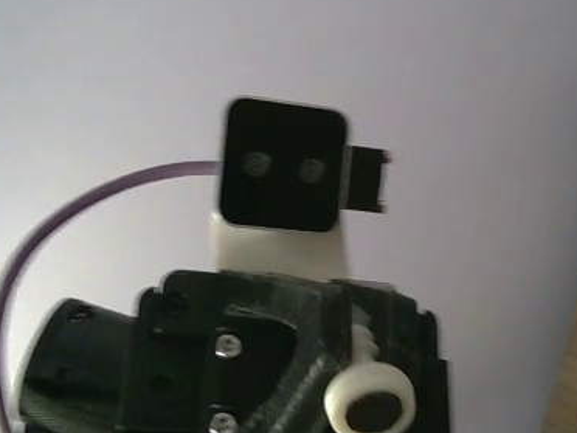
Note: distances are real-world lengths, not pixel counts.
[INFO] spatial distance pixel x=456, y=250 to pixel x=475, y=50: 0.23m
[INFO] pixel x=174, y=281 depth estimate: 0.19m
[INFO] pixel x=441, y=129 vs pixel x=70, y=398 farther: Pixel x=441, y=129
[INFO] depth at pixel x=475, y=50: 0.70m
